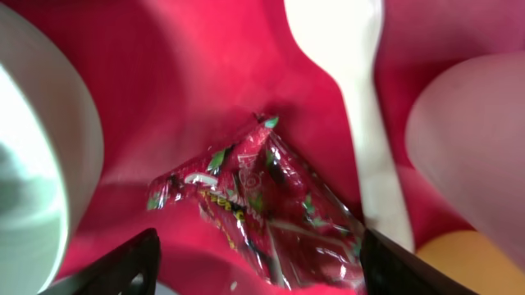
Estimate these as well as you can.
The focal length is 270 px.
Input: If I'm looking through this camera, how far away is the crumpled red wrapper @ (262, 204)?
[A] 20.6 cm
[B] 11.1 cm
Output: [B]
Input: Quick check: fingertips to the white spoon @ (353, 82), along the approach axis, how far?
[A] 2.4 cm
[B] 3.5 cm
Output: [B]
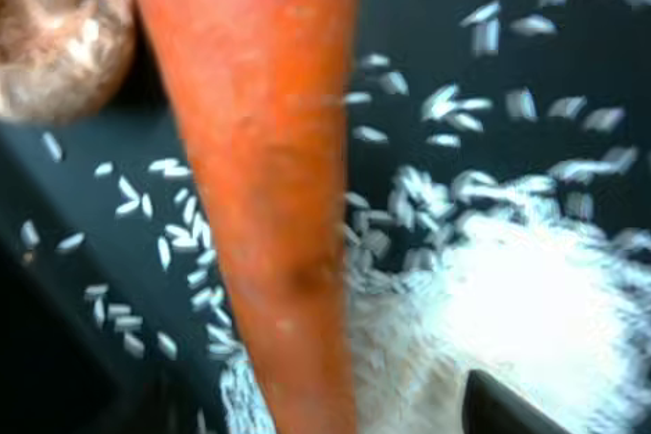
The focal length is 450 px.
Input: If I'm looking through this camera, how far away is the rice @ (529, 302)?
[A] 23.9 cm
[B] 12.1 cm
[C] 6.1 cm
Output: [B]
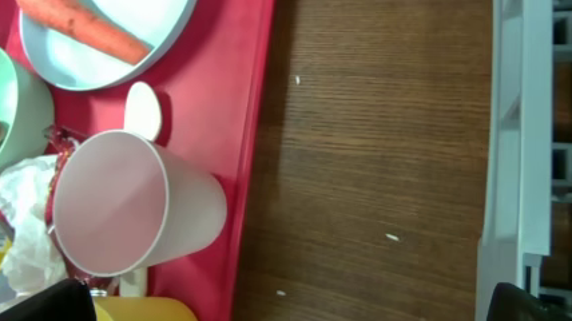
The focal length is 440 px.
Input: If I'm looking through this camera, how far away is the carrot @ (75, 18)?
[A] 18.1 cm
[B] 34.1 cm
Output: [B]
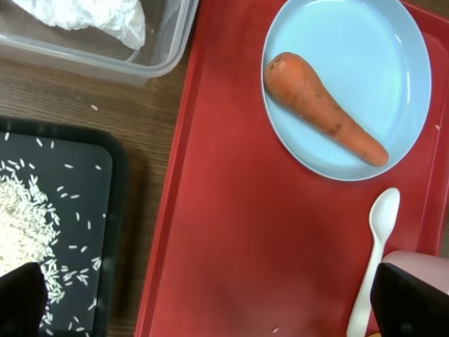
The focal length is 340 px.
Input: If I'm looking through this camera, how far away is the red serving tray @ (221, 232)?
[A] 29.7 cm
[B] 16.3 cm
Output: [A]
